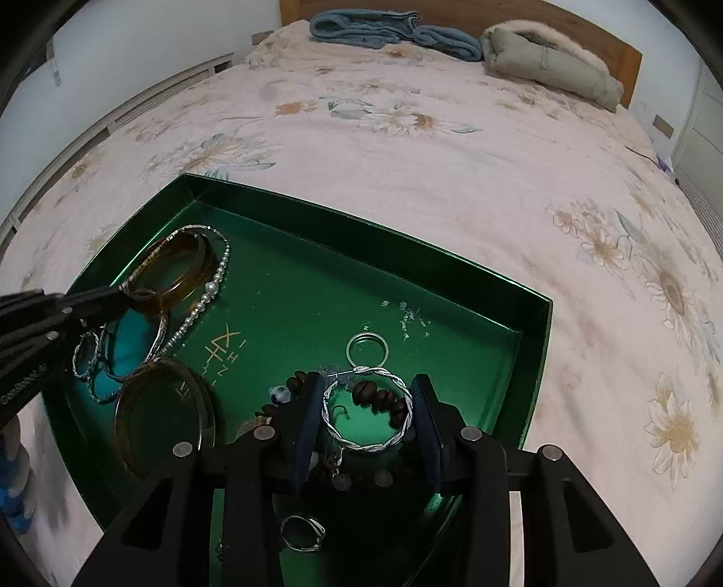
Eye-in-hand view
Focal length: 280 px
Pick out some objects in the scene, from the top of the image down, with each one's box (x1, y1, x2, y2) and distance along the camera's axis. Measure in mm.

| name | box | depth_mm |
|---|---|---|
| green metal tray | [44, 175, 552, 587] | 162 |
| pearl necklace | [120, 224, 230, 359] | 152 |
| brown bangle | [126, 232, 217, 315] | 155 |
| brown bangle | [114, 358, 216, 480] | 117 |
| silver ring | [321, 366, 413, 453] | 124 |
| silver ring | [280, 514, 326, 552] | 90 |

